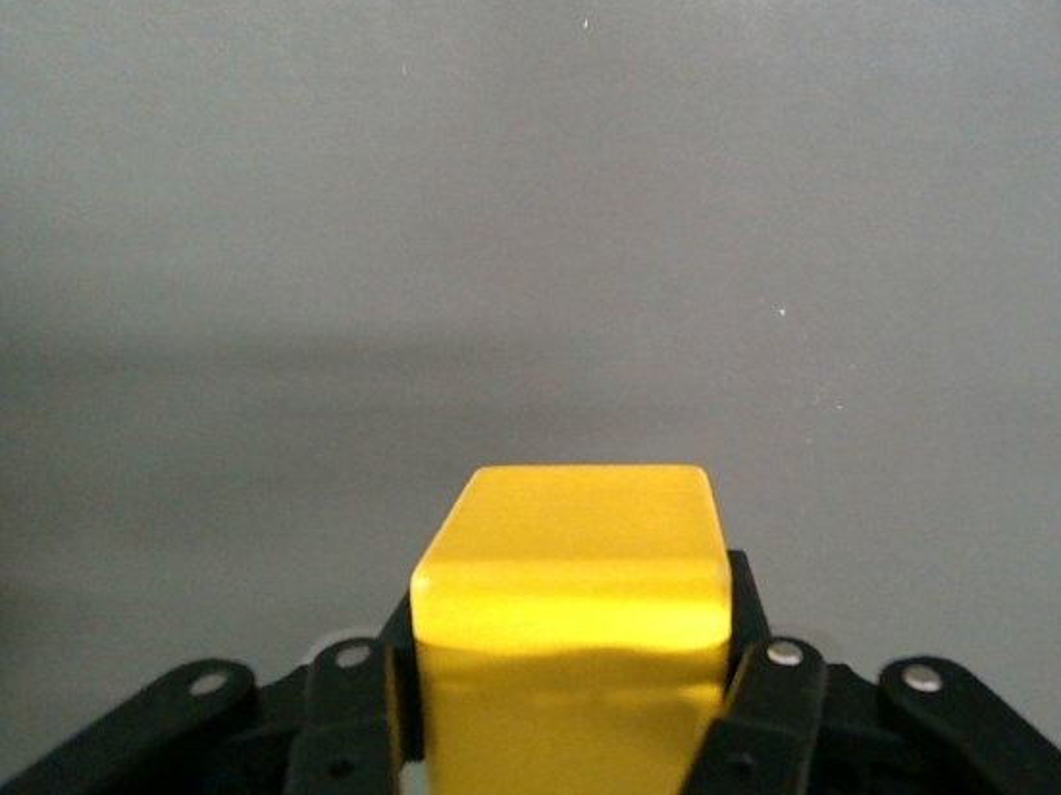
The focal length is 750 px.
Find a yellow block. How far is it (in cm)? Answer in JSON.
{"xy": [570, 588], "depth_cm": 10.8}
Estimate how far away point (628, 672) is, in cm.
10.9
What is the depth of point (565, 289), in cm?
52.6
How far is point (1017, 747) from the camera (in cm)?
9.2
